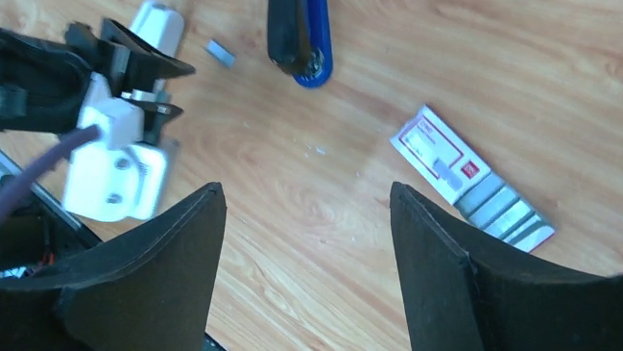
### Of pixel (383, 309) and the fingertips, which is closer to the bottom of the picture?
pixel (383, 309)

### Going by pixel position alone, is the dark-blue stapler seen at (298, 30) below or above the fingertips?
above

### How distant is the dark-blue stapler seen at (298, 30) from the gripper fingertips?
7.3 in

